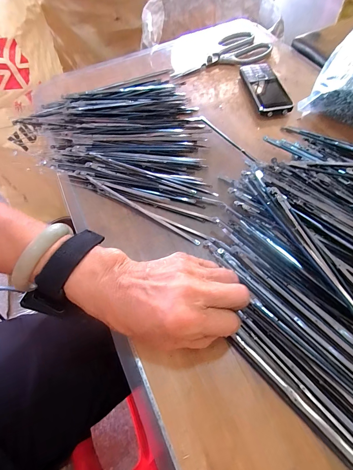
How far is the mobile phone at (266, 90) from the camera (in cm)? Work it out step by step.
Opposite edges: (253, 64), (279, 114)
Real size across the line of sight ≈ 9.3 cm
Size in pixels = √((279 − 253)² + (114 − 64)²) = 56 px
Focal length ≈ 250 px
Distance from the camera = focal length × real size / size in pixels = 250 × 9.3 / 56 = 41.5 cm
